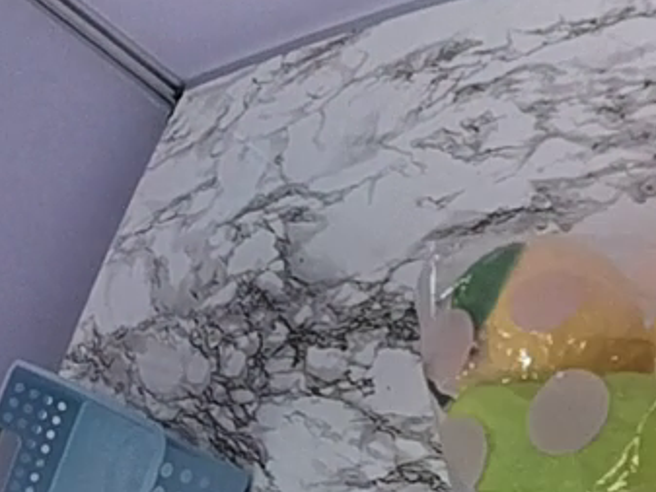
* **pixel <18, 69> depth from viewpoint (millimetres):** 743
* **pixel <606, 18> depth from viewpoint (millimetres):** 425
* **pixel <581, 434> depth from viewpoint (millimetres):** 170
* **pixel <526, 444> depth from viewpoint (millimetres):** 177
